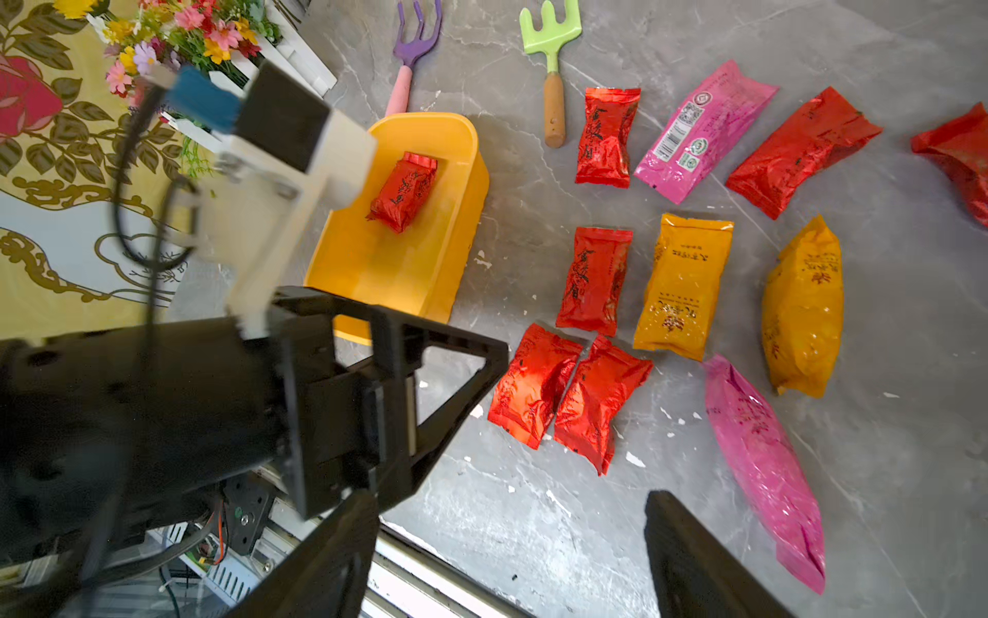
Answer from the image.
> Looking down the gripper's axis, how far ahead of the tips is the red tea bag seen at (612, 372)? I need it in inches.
6.8 inches or so.
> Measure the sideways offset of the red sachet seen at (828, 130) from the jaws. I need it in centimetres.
25.7 centimetres to the right.
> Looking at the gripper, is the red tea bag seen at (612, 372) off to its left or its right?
right
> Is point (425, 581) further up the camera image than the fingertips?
No.
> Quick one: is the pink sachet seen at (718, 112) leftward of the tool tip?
no
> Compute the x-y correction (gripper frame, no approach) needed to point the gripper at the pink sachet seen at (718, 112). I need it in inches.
Move 7.4 inches to the right and 3.8 inches up.
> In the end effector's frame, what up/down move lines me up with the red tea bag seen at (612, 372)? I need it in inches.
The gripper's vertical error to the red tea bag seen at (612, 372), expressed in its own frame, is 3.2 inches down.
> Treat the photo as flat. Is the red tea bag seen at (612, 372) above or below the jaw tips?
In the photo, the red tea bag seen at (612, 372) is above the jaw tips.
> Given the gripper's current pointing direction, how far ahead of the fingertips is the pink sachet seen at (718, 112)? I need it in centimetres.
28.4 centimetres more.
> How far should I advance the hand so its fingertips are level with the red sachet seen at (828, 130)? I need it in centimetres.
Roughly 24.5 centimetres ahead of the tips.
